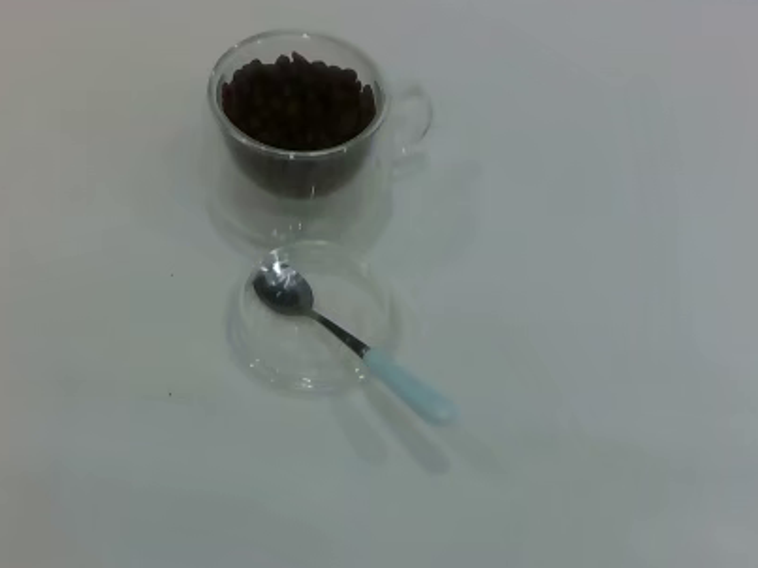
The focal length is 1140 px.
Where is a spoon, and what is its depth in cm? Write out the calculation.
Location: (281, 284)
Edge pixels: (258, 267), (441, 424)
Span in the image = sqrt((441 - 258)^2 + (424 - 267)^2) = 241 px
True span: about 12.6 cm
Depth = focal length * true span / span in the image = 1140 * 12.6 / 241 = 59.6 cm
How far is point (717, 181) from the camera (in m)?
0.639
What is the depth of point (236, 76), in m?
0.554
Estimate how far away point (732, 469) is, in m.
0.541
